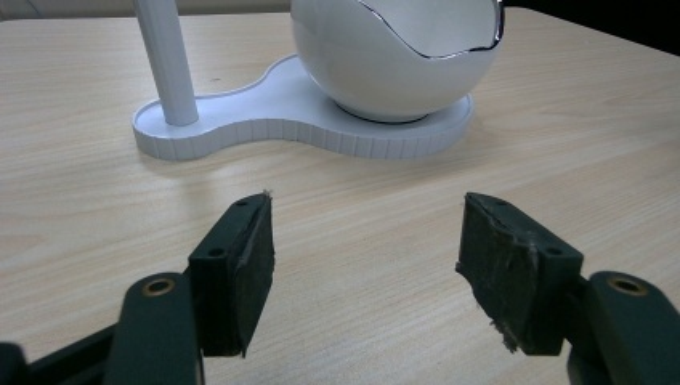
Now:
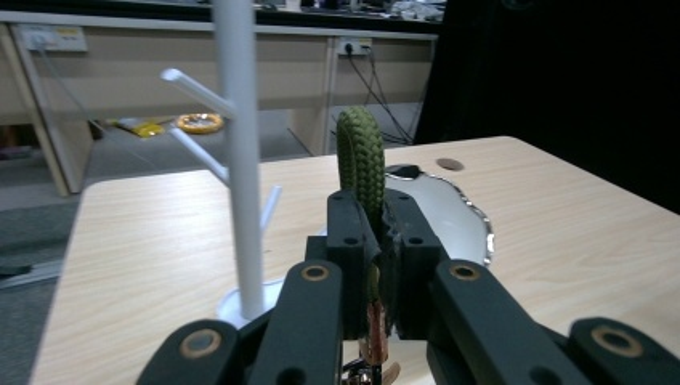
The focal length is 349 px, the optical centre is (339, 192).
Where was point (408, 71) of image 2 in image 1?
out of view
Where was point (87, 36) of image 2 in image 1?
out of view
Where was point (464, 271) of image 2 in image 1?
on the gripper
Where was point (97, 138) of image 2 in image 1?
hidden
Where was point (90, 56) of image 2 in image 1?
out of view
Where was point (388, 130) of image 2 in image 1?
hidden
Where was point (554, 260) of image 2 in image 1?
[573, 100]
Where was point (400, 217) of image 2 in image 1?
on the gripper
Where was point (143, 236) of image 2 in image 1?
[55, 62]
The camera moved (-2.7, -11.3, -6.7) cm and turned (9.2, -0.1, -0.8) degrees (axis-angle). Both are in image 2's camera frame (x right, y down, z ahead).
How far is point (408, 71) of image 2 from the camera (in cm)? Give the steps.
Same point in image 1: out of view, so can't triangulate
Estimated depth ≈ 192.9 cm
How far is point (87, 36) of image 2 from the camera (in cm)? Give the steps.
Same point in image 1: out of view, so can't triangulate
Estimated depth ≈ 124.9 cm
